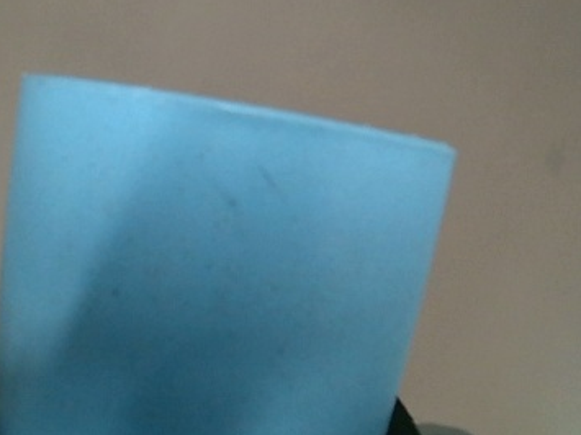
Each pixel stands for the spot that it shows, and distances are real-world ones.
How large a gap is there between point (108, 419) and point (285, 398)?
0.081 feet

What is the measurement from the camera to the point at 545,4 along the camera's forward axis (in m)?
0.444

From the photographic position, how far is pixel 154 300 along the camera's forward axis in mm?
83

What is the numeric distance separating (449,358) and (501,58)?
253 mm

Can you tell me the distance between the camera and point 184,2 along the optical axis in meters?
0.438

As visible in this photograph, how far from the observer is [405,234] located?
0.310 feet

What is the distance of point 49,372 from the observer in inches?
3.52

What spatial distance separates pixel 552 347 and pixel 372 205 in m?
0.519

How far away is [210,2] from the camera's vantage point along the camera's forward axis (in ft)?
1.439

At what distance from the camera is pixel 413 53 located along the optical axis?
0.456m

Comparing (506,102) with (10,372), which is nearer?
(10,372)

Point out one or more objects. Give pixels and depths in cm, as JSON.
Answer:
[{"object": "cup", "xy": [213, 319], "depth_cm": 8.5}]

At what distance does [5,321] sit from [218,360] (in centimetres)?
3.4

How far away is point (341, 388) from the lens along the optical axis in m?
0.097

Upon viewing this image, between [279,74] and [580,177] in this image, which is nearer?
[279,74]

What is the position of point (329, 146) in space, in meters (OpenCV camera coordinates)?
(0.005, -0.009, 0.082)

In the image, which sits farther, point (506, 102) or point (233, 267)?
point (506, 102)

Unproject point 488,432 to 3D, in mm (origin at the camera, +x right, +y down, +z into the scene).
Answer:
(171, 186, 587)
